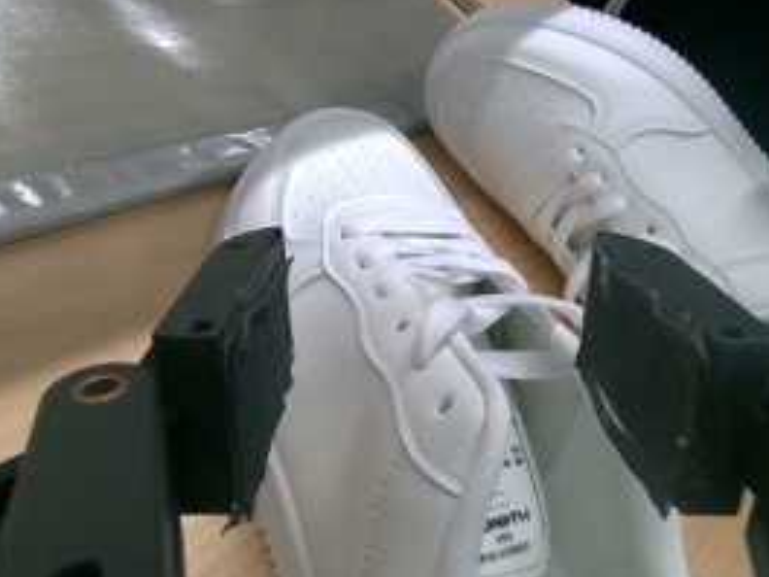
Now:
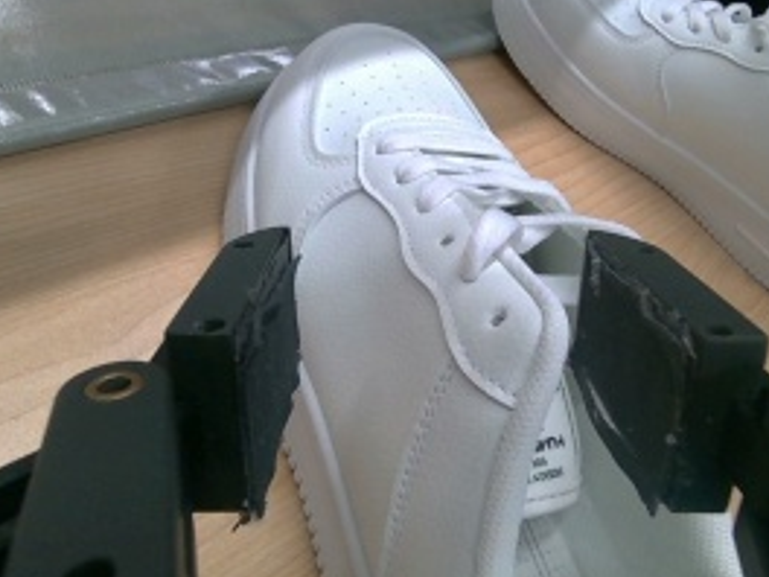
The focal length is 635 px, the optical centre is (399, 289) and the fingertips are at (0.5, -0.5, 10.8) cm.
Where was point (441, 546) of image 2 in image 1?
out of view
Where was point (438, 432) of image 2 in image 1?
[391, 518]
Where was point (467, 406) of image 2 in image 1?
[417, 493]
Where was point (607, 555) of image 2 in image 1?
out of view
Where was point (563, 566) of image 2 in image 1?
out of view
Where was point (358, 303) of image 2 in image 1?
[321, 386]
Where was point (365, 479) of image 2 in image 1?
[327, 563]
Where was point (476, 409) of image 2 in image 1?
[425, 496]
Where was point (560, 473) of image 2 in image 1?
[527, 547]
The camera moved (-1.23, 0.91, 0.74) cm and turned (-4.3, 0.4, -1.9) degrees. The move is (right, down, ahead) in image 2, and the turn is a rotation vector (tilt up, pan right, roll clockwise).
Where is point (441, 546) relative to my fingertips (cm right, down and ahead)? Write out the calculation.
In image 1: out of view, so can't triangulate
Estimated depth ≈ 12.8 cm
Right of the camera = (x − centre x) × depth ÷ focal length = (441 − 399) × 12.8 ÷ 635 = 0.8 cm
Down from the camera = (y − centre y) × depth ÷ focal length = (546 − 289) × 12.8 ÷ 635 = 5.2 cm
From the fingertips = (right, down, depth) − fingertips = (0.8, 5.2, 12.8) − (0.5, -0.5, 10.8) = (0.3, 5.7, 2.0) cm
If I closed now, would that point be between the fingertips? no
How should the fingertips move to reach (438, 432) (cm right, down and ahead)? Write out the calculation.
In image 1: (391, 518)
Lens distortion: small
Corrected for the turn = (391, 518) rotated by (4.3, -0.4, 1.9) degrees = (380, 465)
Disparity in x = 380 − 438 = -58 px
Pixels from centre = 380 − 399 = -19 px
Depth = (focal length × move right − pixels from centre × move ahead) ÷ disparity = (635 × (-1.23) − (-19) × 0.74) ÷ (-58) = (-781.05 − (-14.06)) ÷ (-58) = -766.99 ÷ (-58) = 13.2 cm
Right of the camera = (x − centre x) × depth ÷ focal length = (438 − 399) × 13.2 ÷ 635 = 0.8 cm
Down from the camera = (y − centre y) × depth ÷ focal length = (432 − 289) × 13.2 ÷ 635 = 3.0 cm
From the fingertips = (right, down, depth) − fingertips = (0.8, 3.0, 13.2) − (0.5, -0.5, 10.8) = (0.3, 3.5, 2.4) cm
If I closed now, would that point be between the fingertips? no
